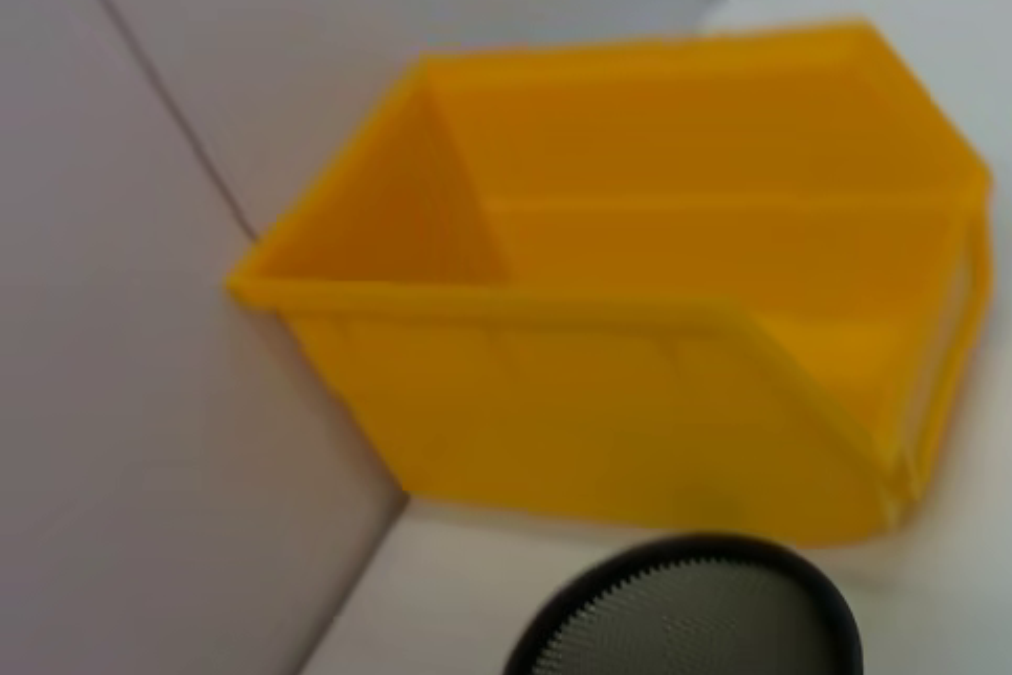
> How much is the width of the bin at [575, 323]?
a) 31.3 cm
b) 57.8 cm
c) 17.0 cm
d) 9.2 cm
c)
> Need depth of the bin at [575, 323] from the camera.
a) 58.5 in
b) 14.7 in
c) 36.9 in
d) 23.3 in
b)
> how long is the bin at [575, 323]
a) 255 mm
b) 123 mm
a)
